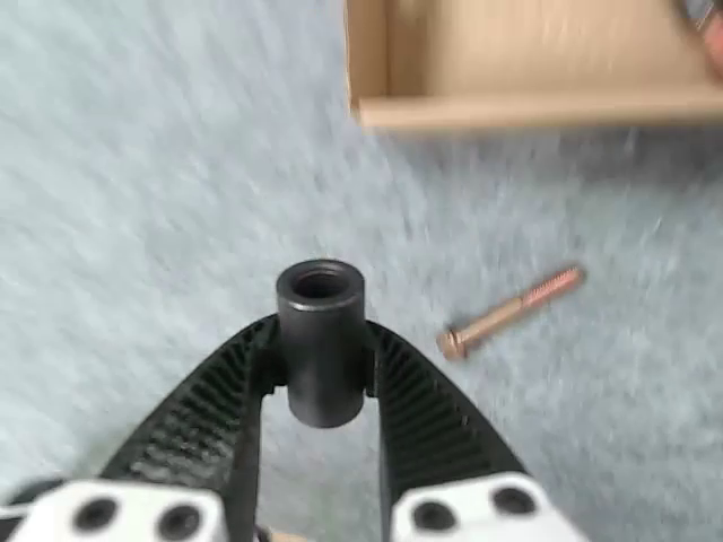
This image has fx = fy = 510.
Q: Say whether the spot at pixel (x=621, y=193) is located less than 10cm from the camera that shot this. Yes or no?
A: No
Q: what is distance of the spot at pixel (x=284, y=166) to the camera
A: The depth is 25.7cm.
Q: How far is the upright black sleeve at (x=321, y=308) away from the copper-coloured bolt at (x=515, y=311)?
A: Roughly 15.3cm.
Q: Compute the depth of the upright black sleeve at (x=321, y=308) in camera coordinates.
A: Estimated at 10.9cm.
